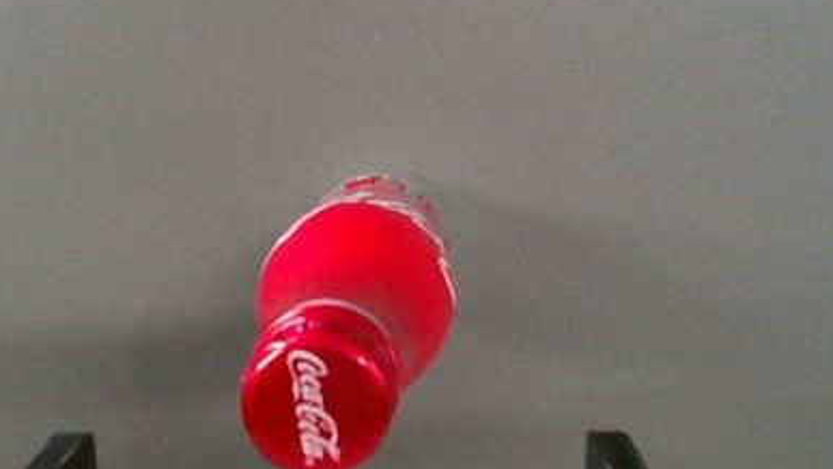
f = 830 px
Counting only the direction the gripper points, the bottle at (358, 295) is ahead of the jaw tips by 7 millimeters.
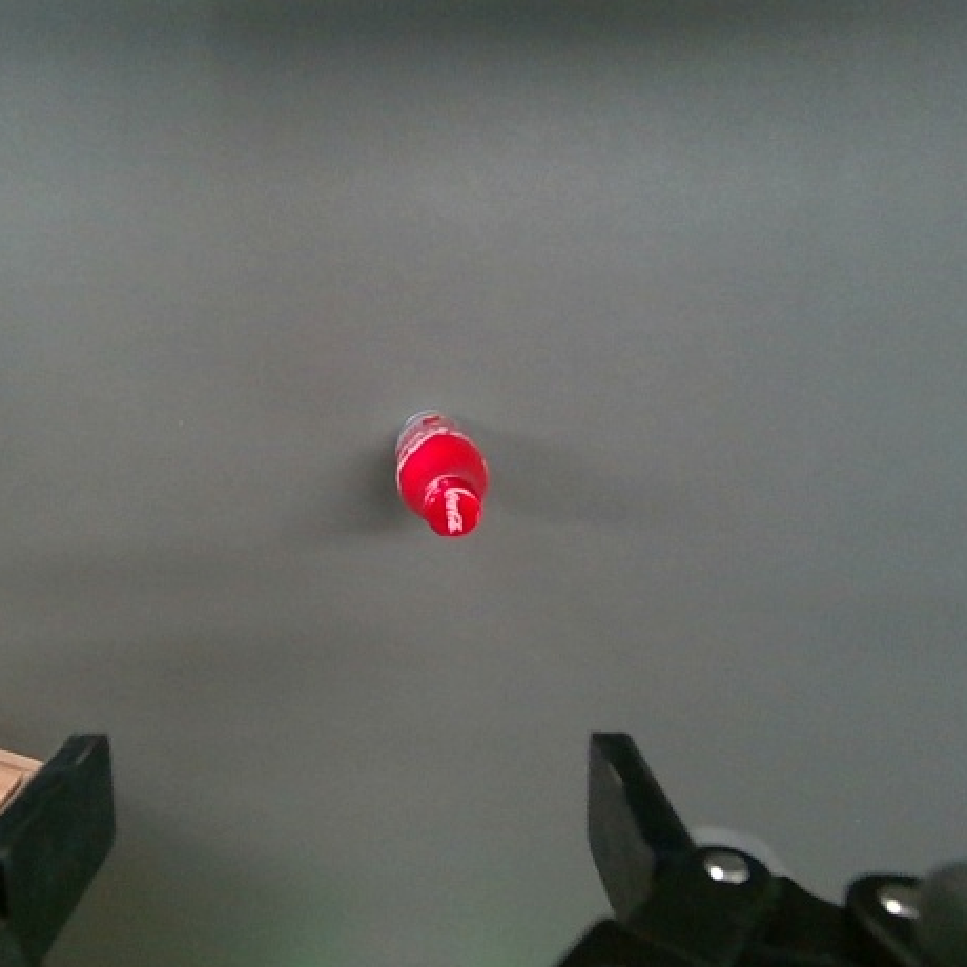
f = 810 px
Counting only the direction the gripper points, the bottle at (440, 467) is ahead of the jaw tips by 265 millimeters.
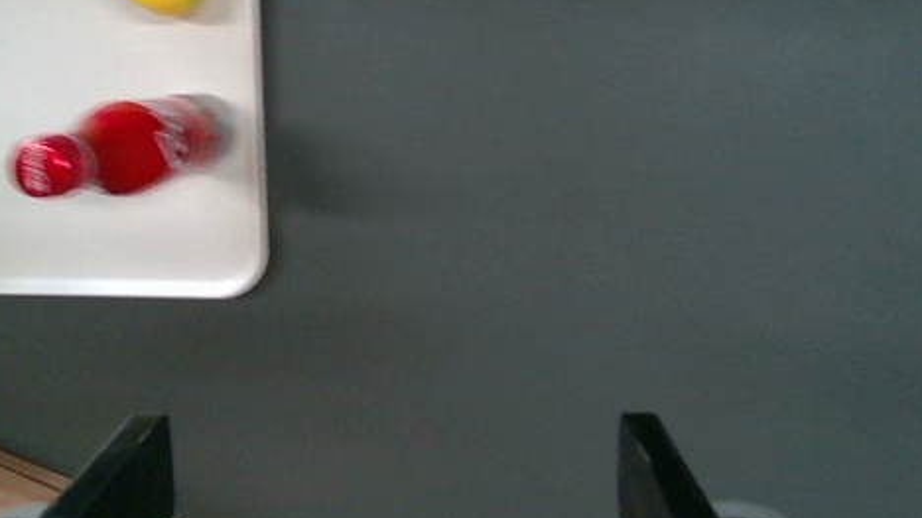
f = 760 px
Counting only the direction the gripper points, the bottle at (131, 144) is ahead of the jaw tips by 233 millimeters.
